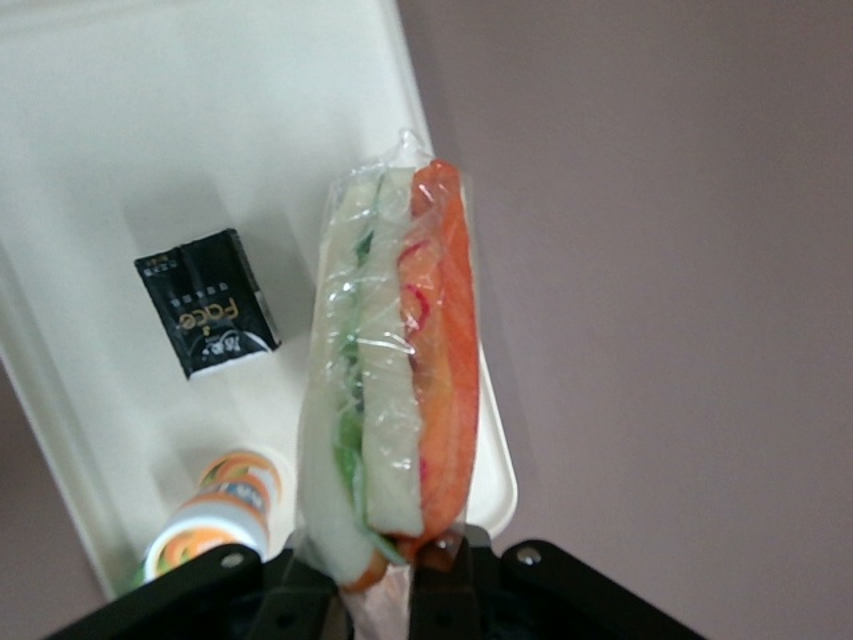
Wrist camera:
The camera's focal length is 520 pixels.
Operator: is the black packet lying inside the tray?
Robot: Yes, the black packet is in the tray.
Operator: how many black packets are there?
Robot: just one
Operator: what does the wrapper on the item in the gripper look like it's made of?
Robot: clear plastic film
Operator: Tell me the distance from the viewpoint to the sandwich at (395, 360). (Unit: millimetres) Roughly is fine. Digits only.
Robot: 103
Operator: I need the width of the black packet at (207, 303). (Unit: millimetres) Roughly is fine. Digits only.
Robot: 55
